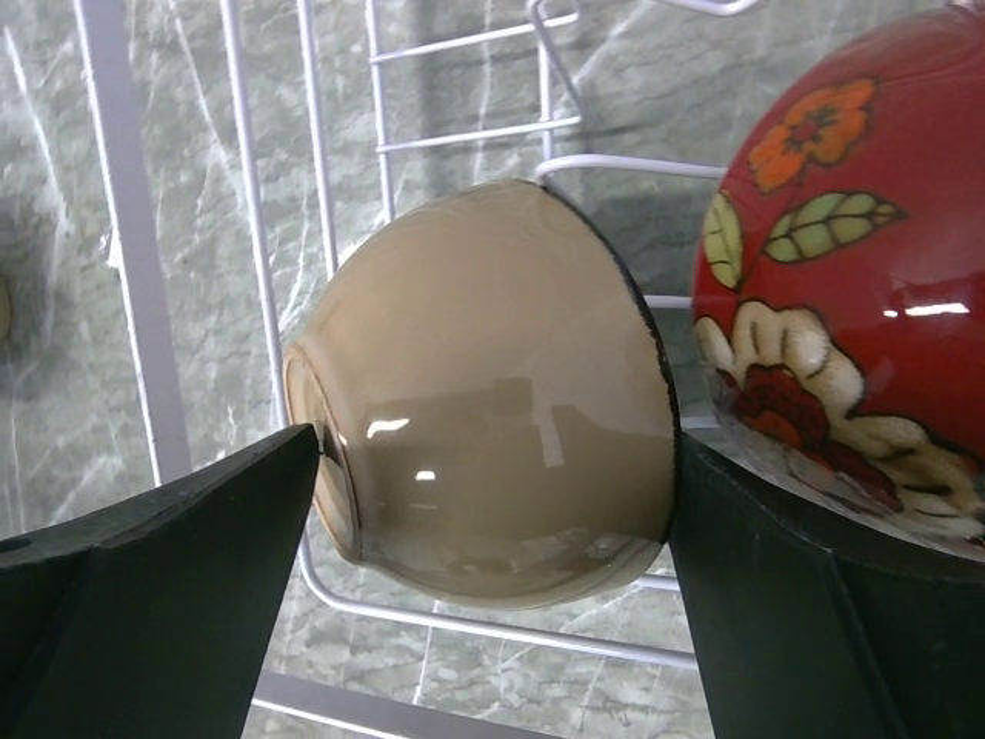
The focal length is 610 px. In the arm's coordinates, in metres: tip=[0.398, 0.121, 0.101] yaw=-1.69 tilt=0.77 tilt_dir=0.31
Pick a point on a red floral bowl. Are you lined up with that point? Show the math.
Red floral bowl: at (839, 284)
Going straight down, the gripper lands at: (482, 440)
Offset right in the picture: about 0.073 m
Offset up in the picture: about 0.040 m
Picture right, in the arm's axes = (cos(yaw), sin(yaw)) = (cos(-1.69), sin(-1.69)) = (-0.119, -0.993)
Picture up, in the arm's axes = (-sin(yaw), cos(yaw)) = (0.993, -0.119)
Move = offset right * picture right + offset up * picture up = 0.073 * (-0.119, -0.993) + 0.040 * (0.993, -0.119) = (0.031, -0.077) m
New position = tip + move = (0.398, 0.121) + (0.031, -0.077) = (0.429, 0.044) m
Distance to move = sqrt(0.031^2 + (-0.077)^2) = 0.083 m
Lined up (within 0.02 m)? 0.083 >= 0.02, so no
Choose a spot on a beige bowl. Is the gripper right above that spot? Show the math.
Beige bowl: at (477, 370)
Going straight down, the gripper lands at: (482, 440)
Offset right in the picture: about 0.012 m
Offset up in the picture: about 0.024 m
Picture right, in the arm's axes = (cos(yaw), sin(yaw)) = (cos(-1.69), sin(-1.69)) = (-0.119, -0.993)
Picture up, in the arm's axes = (-sin(yaw), cos(yaw)) = (0.993, -0.119)
Move = offset right * picture right + offset up * picture up = 0.012 * (-0.119, -0.993) + 0.024 * (0.993, -0.119) = (0.022, -0.015) m
New position = tip + move = (0.398, 0.121) + (0.022, -0.015) = (0.420, 0.106) m
Distance to move = sqrt(0.022^2 + (-0.015)^2) = 0.027 m
Lined up (within 0.02 m)? 0.027 >= 0.02, so no
